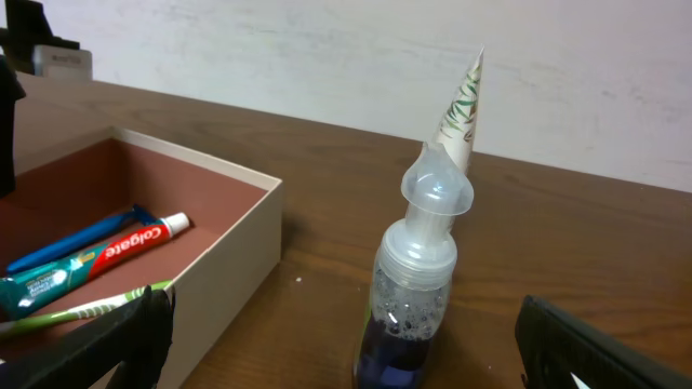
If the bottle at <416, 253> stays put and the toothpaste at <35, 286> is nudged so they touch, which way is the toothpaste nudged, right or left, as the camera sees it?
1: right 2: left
1
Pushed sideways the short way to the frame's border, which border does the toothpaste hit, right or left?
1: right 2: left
2
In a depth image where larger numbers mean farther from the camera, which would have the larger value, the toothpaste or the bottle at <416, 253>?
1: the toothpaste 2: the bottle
1
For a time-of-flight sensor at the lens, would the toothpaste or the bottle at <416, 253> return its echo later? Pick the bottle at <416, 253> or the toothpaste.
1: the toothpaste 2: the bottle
1
